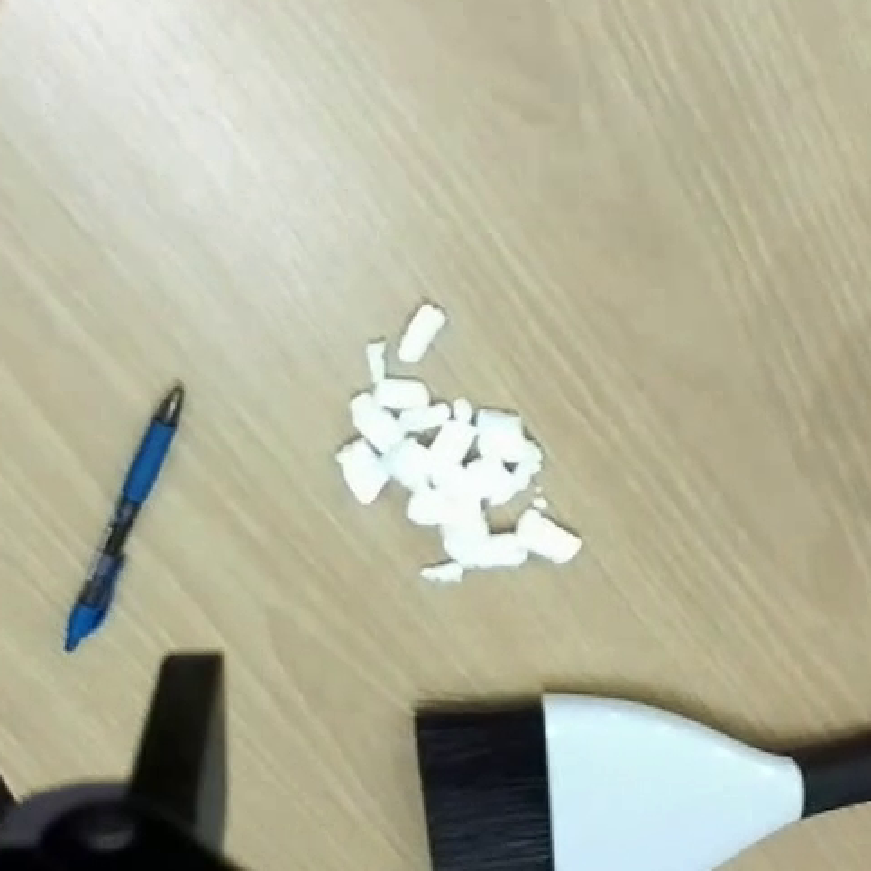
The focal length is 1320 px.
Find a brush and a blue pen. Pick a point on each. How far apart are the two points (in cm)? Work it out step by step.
Brush: at (595, 799), depth ~ 64.9 cm
Blue pen: at (91, 610), depth ~ 59.8 cm
Gap in the image plane ~ 25.7 cm
Depth gap = 64.9 - 59.8 = 5.1 cm
Distance = sqrt(gap in the image plane**2 + depth gap**2) = sqrt(25.7**2 + 5.1**2) = 26.2 cm
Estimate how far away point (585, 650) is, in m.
0.639
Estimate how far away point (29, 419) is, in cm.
55.0
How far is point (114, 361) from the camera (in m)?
0.542
